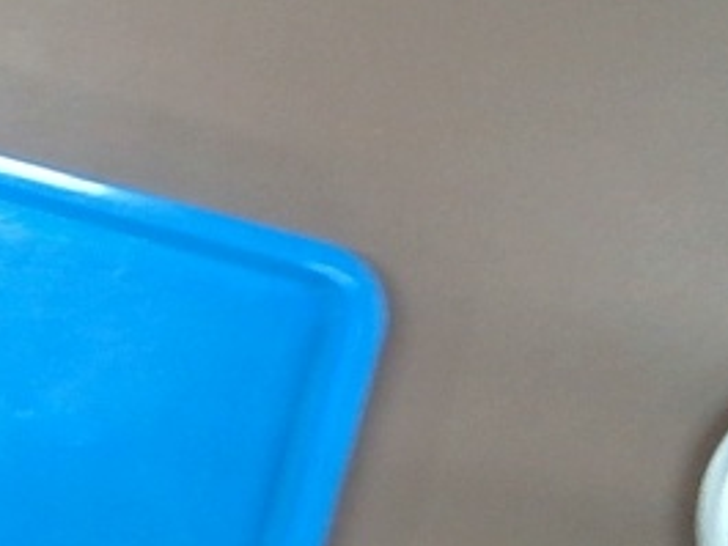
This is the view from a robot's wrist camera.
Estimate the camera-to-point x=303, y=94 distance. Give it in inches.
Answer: Close to 21.9 inches.
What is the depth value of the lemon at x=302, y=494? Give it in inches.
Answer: No lemon in view, so I can't say.
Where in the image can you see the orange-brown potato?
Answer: The camera can't see the orange-brown potato from here.
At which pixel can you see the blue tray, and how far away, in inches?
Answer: x=34, y=404, 21.8 inches
